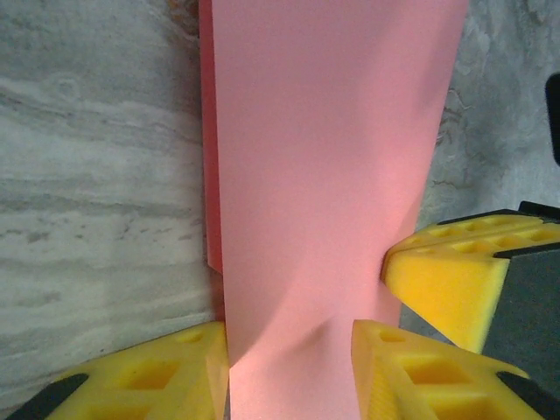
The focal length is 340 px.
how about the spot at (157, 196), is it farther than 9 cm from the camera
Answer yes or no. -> No
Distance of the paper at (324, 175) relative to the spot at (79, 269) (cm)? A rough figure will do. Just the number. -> 6
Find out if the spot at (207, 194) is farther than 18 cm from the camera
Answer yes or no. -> No
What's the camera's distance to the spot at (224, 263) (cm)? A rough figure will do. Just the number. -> 8
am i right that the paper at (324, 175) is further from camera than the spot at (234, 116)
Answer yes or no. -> Yes
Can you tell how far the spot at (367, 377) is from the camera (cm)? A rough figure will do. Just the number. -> 8
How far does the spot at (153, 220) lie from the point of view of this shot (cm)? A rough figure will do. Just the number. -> 7
